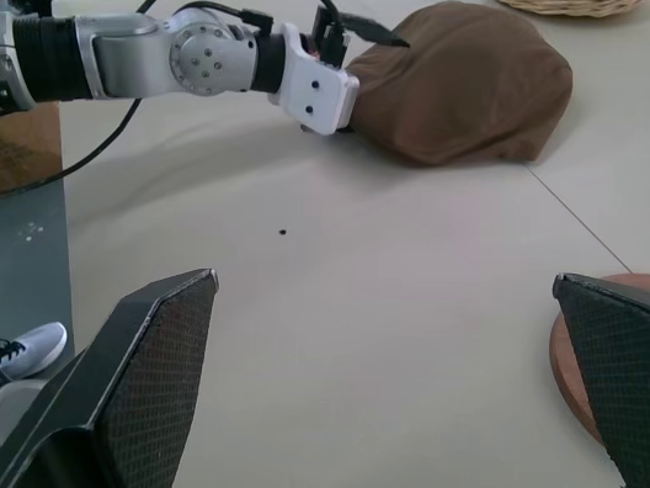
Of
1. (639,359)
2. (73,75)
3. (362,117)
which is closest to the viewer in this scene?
(639,359)

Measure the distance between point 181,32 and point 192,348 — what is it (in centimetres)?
31.2

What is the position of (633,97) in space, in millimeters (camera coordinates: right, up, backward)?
(306, 145, -485)

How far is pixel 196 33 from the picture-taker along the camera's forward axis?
13.43 inches

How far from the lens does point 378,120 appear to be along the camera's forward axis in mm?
418

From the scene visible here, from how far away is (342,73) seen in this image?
0.366 m

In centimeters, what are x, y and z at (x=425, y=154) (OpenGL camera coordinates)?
(8.6, 7.6, -41.8)

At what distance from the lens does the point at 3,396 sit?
16.82 inches

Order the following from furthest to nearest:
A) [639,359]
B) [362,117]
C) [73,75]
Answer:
[362,117]
[73,75]
[639,359]

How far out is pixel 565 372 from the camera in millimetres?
289

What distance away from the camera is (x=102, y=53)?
0.329 metres

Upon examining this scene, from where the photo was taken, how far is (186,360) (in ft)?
0.271

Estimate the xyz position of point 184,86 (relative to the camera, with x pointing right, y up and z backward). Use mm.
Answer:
(-105, 117, -360)

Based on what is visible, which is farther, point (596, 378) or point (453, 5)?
point (453, 5)

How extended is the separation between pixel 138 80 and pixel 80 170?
0.143 metres

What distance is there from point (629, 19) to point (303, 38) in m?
0.438

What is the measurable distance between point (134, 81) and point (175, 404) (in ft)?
1.055

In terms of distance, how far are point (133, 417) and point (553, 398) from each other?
0.947 feet

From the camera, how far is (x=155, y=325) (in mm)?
70

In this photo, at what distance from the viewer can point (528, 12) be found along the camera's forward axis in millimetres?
595

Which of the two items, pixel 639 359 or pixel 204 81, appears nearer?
pixel 639 359

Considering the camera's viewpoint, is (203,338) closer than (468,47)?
Yes

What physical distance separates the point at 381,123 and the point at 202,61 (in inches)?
6.10
